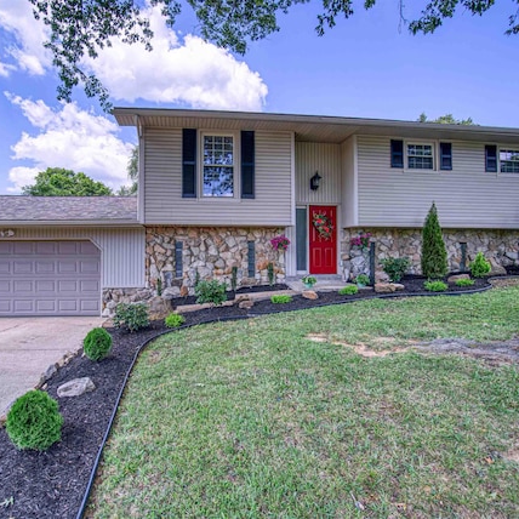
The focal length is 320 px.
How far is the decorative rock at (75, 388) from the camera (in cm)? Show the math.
Opposite edges: (56, 395), (92, 380)
Real size ≈ 38.7 cm
Size in pixels = √((92 − 56)² + (395 − 380)²) = 39 px
Distance from the camera = focal length × real size ÷ size in pixels = 320 × 38.7 ÷ 39 = 317.5 cm
